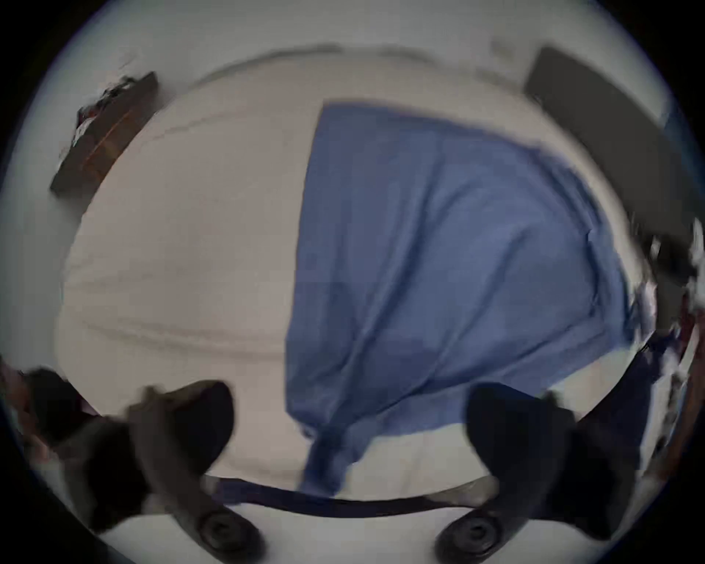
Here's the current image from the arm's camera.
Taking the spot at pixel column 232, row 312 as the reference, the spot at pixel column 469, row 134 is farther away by 9.0 cm.
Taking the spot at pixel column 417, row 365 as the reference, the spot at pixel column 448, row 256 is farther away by 2.9 cm.
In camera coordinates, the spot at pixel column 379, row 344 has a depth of 16.5 cm.
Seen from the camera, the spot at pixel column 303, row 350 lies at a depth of 16.4 cm.
